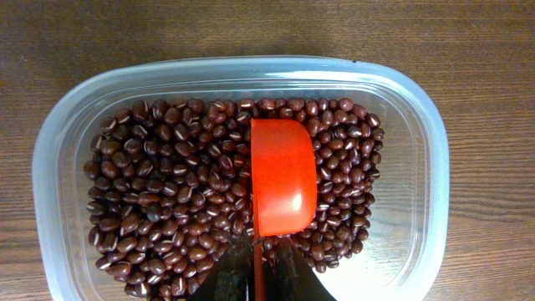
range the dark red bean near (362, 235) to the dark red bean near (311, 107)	7.8 cm
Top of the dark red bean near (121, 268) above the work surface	6.4 cm
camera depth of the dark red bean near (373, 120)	13.3 cm
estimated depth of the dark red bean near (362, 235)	15.1 cm
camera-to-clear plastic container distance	19.8 cm
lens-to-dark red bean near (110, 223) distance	11.0 cm
